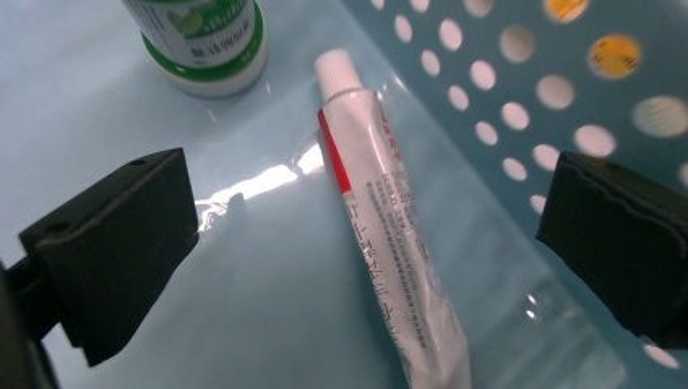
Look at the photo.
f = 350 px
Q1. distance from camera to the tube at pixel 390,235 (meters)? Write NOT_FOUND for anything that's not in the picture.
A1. 0.109

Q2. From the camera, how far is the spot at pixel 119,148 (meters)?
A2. 0.124

